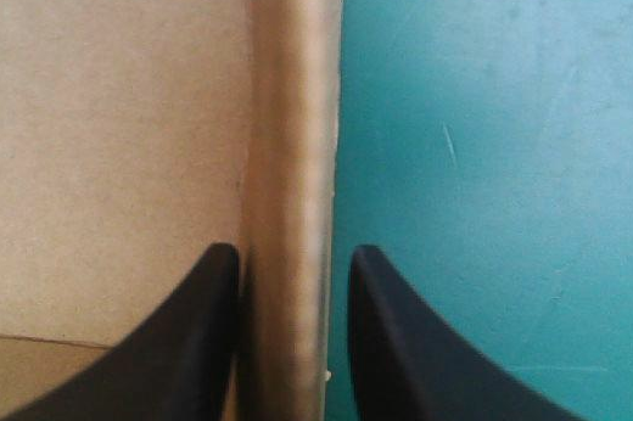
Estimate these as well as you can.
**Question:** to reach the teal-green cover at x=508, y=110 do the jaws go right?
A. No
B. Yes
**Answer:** B. Yes

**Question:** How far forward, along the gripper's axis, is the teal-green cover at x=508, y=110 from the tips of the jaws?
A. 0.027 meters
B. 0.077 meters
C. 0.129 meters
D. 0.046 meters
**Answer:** D. 0.046 meters

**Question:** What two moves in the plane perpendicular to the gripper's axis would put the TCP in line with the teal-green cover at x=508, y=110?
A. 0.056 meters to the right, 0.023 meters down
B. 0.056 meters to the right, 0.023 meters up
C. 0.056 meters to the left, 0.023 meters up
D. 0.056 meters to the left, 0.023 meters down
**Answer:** B. 0.056 meters to the right, 0.023 meters up

